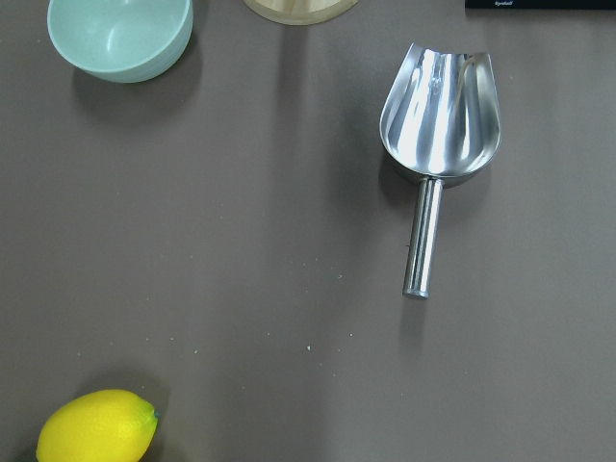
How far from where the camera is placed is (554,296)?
36.3 cm

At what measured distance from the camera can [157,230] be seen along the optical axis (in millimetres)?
409

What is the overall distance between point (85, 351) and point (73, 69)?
0.283m

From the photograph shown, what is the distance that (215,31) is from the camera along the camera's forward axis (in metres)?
0.448

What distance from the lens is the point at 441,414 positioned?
352 mm

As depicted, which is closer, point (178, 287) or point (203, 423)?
point (203, 423)

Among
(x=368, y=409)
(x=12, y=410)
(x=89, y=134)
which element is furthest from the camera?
(x=89, y=134)

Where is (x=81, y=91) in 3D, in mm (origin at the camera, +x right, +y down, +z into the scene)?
(-230, -139, 449)

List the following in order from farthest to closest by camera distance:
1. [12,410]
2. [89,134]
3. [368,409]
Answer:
[89,134] > [12,410] > [368,409]

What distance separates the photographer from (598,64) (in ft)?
1.312

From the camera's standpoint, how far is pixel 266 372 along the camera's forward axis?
14.68 inches

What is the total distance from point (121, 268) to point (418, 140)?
11.27 inches

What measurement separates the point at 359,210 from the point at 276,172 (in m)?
0.084

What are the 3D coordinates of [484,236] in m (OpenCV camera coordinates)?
(0.149, 0.006, 0.378)

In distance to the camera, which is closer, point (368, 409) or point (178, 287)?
point (368, 409)

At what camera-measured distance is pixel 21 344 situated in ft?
1.312

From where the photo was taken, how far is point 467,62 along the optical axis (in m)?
0.393

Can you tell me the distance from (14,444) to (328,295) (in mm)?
300

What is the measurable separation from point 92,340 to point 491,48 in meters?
0.450

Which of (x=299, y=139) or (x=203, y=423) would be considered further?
(x=299, y=139)

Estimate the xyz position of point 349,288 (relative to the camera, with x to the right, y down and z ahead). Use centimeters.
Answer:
(3.5, 5.0, 38.1)

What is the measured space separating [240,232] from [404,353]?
6.92 inches

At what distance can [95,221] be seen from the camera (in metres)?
0.417
